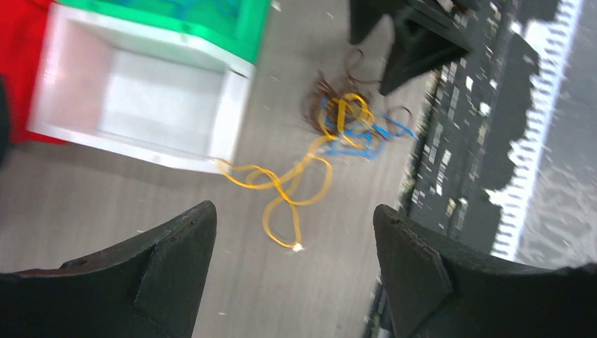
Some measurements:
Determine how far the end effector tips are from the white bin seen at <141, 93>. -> 29 centimetres
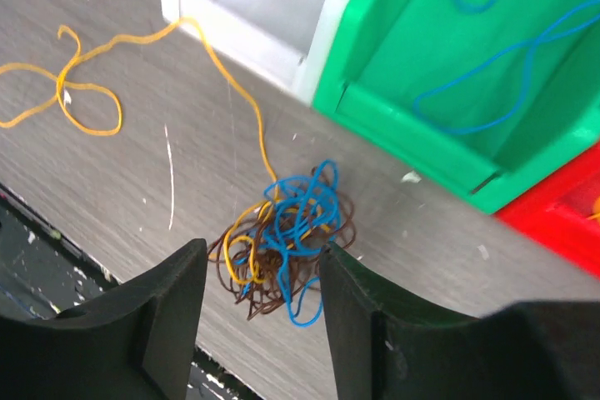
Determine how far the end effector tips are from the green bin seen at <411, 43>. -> 18 centimetres
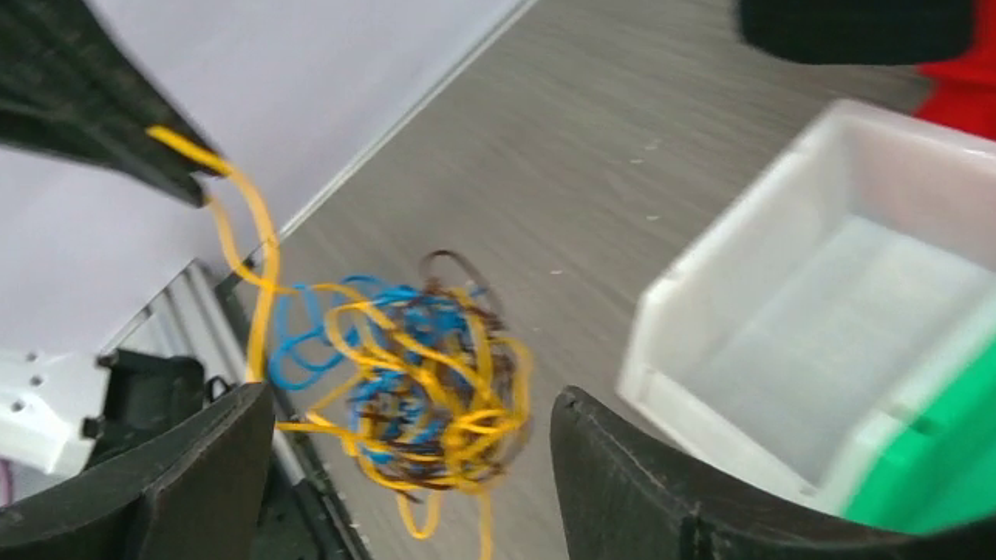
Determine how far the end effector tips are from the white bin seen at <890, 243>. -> 34 centimetres
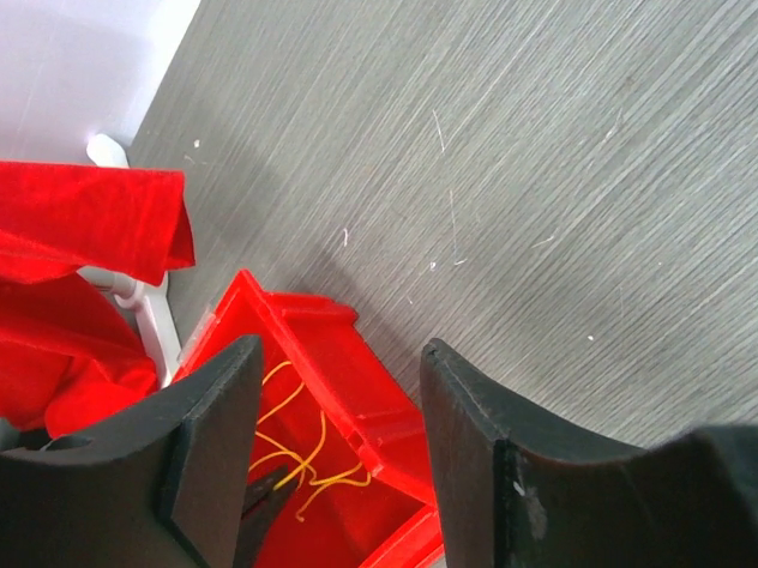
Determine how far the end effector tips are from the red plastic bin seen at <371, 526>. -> 21 centimetres
